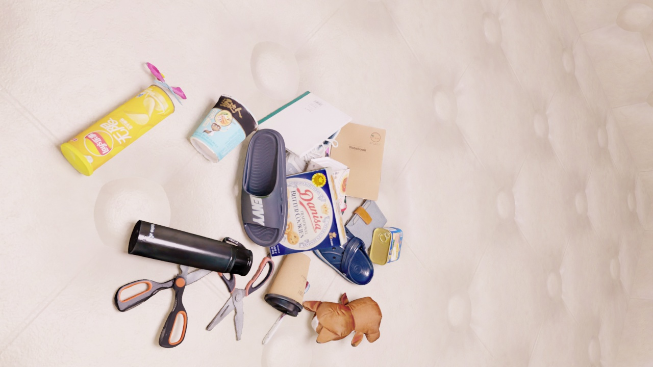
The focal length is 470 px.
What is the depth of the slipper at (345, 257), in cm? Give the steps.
Opposite edges: (319, 249), (364, 285)
Actual span across the line of sight ≈ 14.9 cm
Span in pixels = √((364 − 319)² + (285 − 249)²) = 58 px
Distance from the camera = focal length × actual span ÷ span in pixels = 470 × 14.9 ÷ 58 = 120.7 cm
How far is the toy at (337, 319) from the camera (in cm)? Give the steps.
Opposite edges: (303, 307), (380, 308)
Actual span across the line of sight ≈ 19.3 cm
Span in pixels = √((380 − 303)² + (308 − 307)²) = 77 px
Distance from the camera = focal length × actual span ÷ span in pixels = 470 × 19.3 ÷ 77 = 117.8 cm
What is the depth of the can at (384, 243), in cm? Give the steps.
Opposite edges: (384, 227), (384, 265)
Actual span across the line of sight ≈ 10.5 cm
Span in pixels = 265 − 227 = 38 px
Distance from the camera = focal length × actual span ÷ span in pixels = 470 × 10.5 ÷ 38 = 129.9 cm
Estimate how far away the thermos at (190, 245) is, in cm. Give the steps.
Opposite edges: (130, 236), (252, 262)
Actual span across the line of sight ≈ 25.6 cm
Span in pixels = √((252 − 130)² + (262 − 236)²) = 125 px
Distance from the camera = focal length × actual span ÷ span in pixels = 470 × 25.6 ÷ 125 = 96.3 cm
